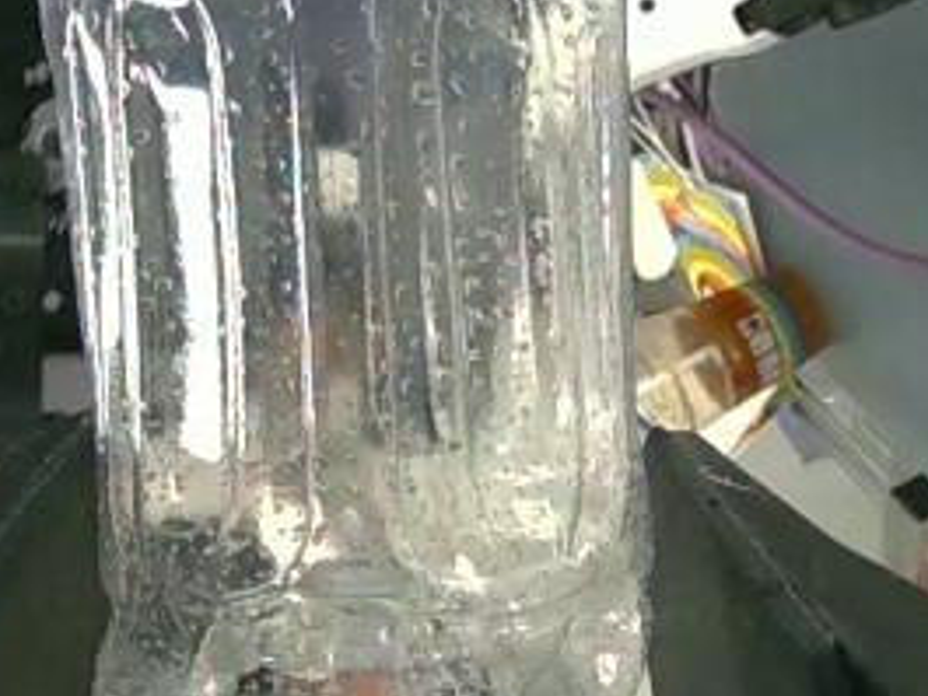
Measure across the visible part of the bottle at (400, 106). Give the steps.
True size ~ 5.3 cm
Edges: (62, 125), (625, 94)
Apparent size = sqrt((625 - 62)**2 + (125 - 94)**2) = 564 px
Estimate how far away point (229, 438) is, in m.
0.124
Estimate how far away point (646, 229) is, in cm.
114.8
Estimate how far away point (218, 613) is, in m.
0.125
